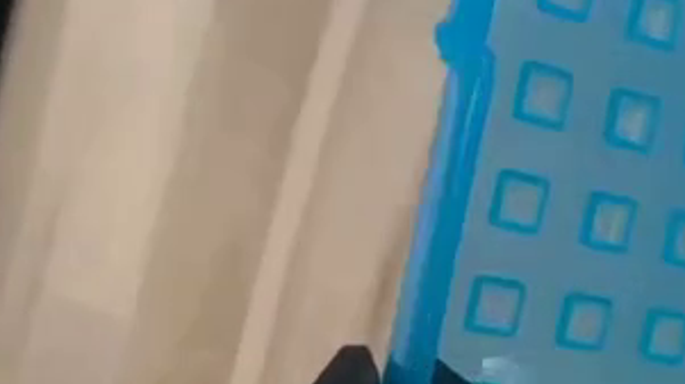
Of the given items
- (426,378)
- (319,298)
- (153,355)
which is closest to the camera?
(426,378)

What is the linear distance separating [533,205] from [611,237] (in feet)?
0.06

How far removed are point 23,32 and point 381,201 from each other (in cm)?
17.4

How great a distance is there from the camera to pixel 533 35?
0.442 feet

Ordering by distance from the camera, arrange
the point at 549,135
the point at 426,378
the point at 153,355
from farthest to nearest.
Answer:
1. the point at 153,355
2. the point at 549,135
3. the point at 426,378

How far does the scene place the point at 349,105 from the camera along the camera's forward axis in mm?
241

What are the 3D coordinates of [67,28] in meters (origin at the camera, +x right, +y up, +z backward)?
(-0.109, 0.064, -0.295)

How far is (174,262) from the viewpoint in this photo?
260mm

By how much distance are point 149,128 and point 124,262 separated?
0.165 feet

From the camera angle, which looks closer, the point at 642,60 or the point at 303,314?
the point at 642,60

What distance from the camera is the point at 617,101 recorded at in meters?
0.14

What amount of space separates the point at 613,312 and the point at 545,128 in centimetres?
3.7

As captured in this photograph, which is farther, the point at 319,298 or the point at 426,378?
the point at 319,298

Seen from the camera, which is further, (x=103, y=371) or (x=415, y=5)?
(x=103, y=371)

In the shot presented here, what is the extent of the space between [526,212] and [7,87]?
247mm

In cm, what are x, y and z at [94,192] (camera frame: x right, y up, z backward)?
(-9.5, 0.0, -28.0)

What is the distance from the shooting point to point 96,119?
28.3cm

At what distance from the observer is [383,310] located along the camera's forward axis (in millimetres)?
226

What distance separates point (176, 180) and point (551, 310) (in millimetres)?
165

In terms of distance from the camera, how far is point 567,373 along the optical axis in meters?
0.14

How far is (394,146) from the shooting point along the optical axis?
0.23m

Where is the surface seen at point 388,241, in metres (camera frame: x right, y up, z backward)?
(0.014, -0.016, -0.229)

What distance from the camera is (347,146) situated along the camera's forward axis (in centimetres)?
23.9
